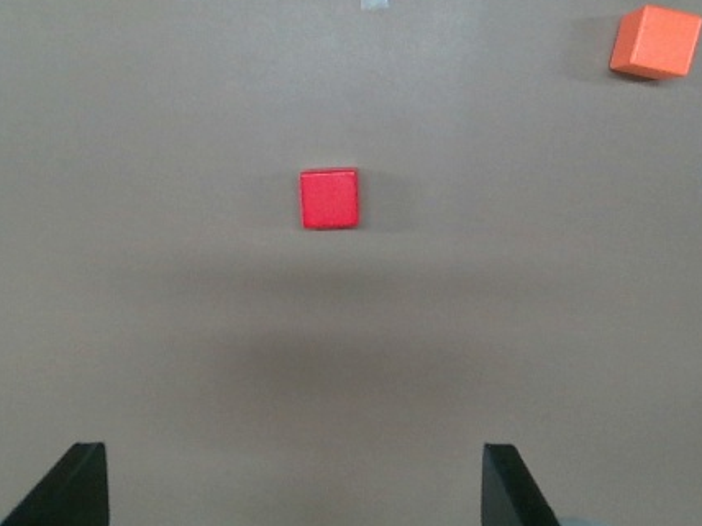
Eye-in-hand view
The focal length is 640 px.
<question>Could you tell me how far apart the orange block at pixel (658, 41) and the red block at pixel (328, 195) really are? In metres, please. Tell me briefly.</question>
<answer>Around 0.300 m.</answer>
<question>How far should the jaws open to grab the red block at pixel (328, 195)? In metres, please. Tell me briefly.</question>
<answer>Just about 0.049 m.</answer>
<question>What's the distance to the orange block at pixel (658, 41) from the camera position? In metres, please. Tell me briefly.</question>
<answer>Depth: 0.519 m.</answer>
